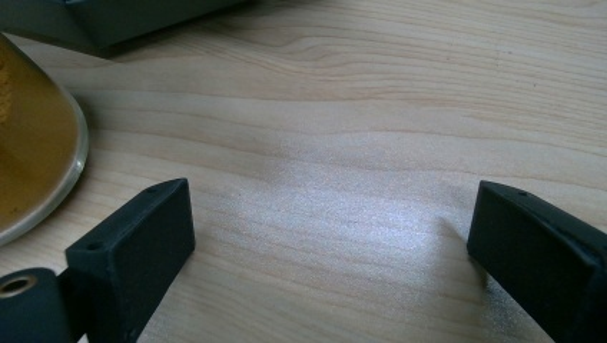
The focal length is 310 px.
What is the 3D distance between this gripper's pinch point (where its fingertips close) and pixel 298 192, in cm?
3.1

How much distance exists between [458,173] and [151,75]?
9.8 cm

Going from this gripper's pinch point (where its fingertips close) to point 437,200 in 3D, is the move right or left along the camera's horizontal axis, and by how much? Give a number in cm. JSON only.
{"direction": "right", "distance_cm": 2.7}

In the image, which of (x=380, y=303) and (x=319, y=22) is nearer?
(x=380, y=303)

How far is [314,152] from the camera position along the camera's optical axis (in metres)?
0.089

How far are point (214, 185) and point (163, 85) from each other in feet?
0.130

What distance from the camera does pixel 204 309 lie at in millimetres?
72

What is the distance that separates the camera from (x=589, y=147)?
3.49 inches

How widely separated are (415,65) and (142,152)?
0.292 ft

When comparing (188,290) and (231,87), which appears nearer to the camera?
(188,290)

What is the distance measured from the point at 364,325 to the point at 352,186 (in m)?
0.034

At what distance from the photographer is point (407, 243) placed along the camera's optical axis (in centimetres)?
7.8

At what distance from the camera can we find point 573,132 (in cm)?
9.1

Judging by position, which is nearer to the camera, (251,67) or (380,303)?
(380,303)

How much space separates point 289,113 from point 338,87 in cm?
1.8

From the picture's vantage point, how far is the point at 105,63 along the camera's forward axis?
0.335 feet

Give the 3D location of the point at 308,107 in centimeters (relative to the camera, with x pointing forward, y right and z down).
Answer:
(9.5, 0.2, -1.9)

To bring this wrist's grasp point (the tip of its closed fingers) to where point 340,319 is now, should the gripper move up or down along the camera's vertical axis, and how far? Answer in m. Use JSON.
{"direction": "down", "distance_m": 0.027}

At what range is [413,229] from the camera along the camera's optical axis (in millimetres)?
79

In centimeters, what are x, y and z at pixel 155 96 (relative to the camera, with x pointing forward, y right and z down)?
(9.6, -4.6, -2.3)

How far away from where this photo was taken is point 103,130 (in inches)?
3.61

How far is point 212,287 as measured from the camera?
0.242 feet

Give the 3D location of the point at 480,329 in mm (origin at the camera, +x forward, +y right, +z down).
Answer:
(69, 40, 36)

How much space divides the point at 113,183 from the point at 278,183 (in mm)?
45

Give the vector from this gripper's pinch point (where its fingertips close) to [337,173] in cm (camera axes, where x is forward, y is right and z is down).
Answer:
(-2.7, 0.1, -0.6)
